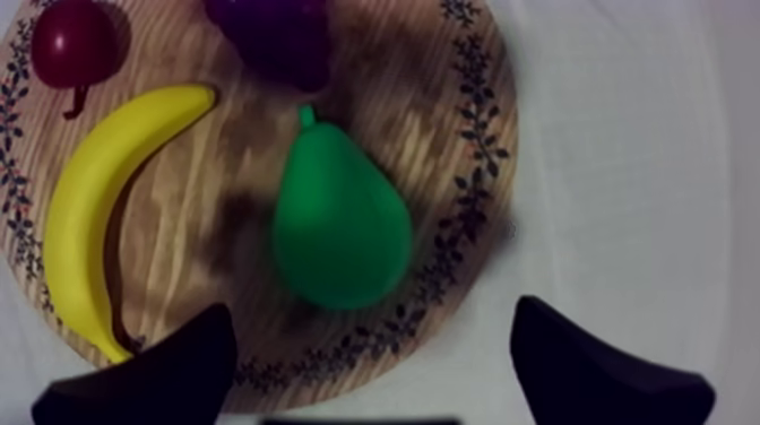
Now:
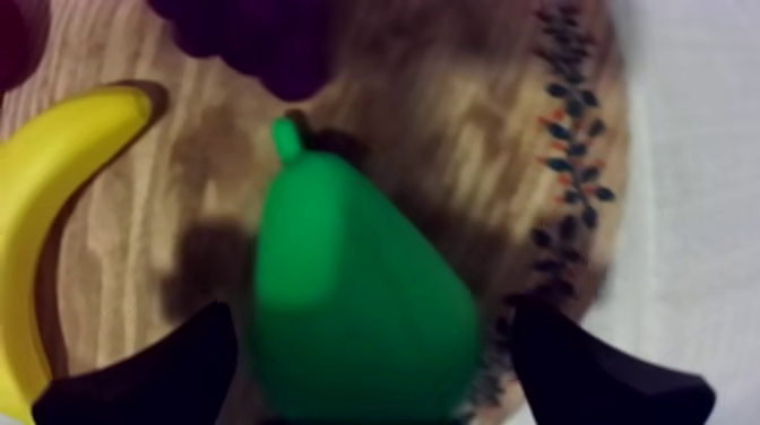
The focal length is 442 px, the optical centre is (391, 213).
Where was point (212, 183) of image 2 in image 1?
[248, 149]
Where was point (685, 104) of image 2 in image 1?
[563, 96]
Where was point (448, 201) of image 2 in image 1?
[398, 160]
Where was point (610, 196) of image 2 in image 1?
[505, 154]
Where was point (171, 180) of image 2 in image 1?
[220, 148]
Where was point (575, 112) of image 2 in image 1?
[478, 102]
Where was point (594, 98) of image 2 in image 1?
[491, 93]
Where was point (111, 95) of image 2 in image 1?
[189, 87]
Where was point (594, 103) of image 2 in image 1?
[491, 96]
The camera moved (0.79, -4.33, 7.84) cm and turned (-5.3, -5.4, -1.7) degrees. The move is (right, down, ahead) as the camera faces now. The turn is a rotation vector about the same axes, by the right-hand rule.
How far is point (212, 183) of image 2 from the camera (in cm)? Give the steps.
Match in image 1: (248, 149)
Lens distortion: too large to triangulate
Depth by eye ≈ 13.3 cm
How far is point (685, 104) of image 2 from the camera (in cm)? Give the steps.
Match in image 1: (563, 96)
Lens distortion: too large to triangulate
Depth by eye ≈ 14.3 cm
